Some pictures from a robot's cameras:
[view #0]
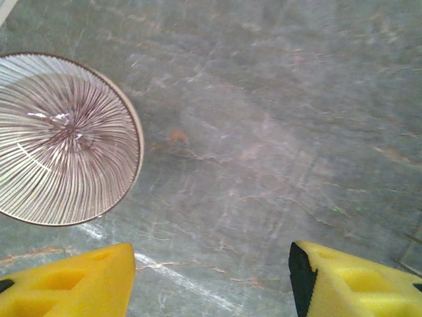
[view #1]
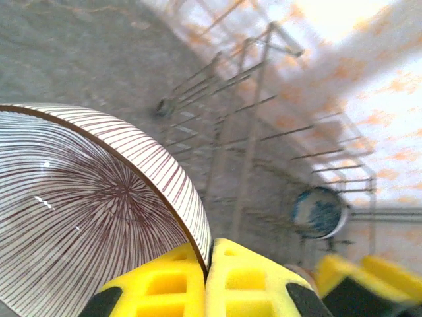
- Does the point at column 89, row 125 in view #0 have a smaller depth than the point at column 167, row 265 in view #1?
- No.
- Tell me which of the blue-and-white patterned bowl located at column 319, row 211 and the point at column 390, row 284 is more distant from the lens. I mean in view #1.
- The blue-and-white patterned bowl located at column 319, row 211.
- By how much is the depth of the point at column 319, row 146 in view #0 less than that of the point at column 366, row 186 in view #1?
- 468 mm.
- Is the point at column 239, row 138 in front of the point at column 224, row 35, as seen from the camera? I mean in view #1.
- No.
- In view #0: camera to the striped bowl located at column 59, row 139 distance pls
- 207 mm.
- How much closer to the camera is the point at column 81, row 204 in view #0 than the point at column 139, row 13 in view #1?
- 275 mm.
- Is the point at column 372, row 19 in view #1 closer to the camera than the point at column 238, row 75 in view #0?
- No.
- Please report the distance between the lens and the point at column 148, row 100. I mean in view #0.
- 241 mm.
